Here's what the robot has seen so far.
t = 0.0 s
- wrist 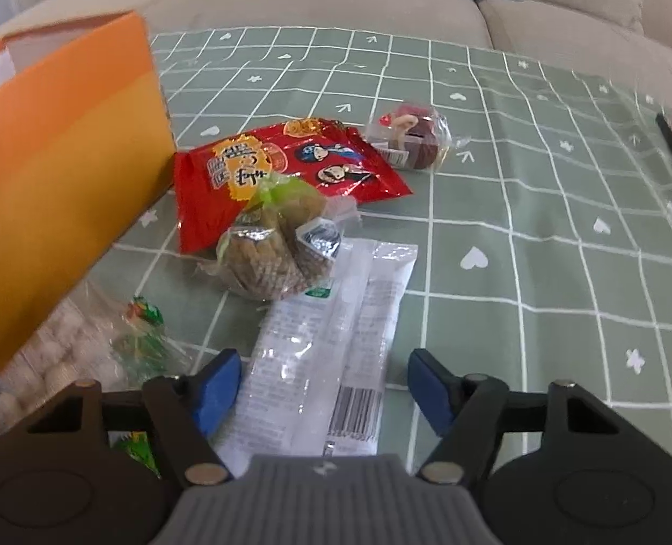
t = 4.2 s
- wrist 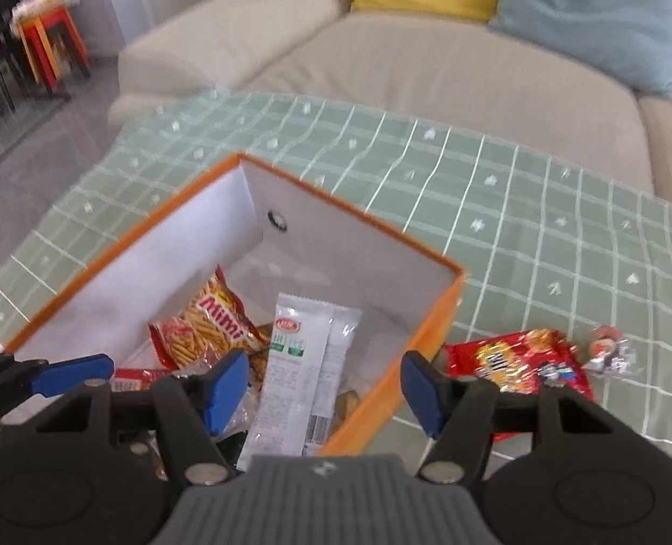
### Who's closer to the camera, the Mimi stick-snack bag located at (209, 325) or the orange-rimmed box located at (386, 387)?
orange-rimmed box

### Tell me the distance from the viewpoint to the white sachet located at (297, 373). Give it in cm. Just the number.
28.3

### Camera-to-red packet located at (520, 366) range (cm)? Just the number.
28.6

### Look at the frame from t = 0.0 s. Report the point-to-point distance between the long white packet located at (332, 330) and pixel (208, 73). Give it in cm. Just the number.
33.5

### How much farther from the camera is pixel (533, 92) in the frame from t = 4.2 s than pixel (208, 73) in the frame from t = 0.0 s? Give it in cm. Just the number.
18.7

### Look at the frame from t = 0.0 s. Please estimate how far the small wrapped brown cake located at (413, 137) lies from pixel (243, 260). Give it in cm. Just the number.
13.8

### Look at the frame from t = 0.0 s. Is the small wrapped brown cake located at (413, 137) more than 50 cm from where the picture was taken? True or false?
False

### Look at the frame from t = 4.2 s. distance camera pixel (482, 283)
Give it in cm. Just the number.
36.7

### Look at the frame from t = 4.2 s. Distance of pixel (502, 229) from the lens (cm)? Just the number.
40.4

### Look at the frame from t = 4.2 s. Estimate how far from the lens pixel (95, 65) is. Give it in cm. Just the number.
188.7

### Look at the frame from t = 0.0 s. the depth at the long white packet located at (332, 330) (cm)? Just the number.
16.3

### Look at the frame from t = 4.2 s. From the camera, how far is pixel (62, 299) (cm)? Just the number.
24.6

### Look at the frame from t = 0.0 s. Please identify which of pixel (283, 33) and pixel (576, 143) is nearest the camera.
pixel (576, 143)

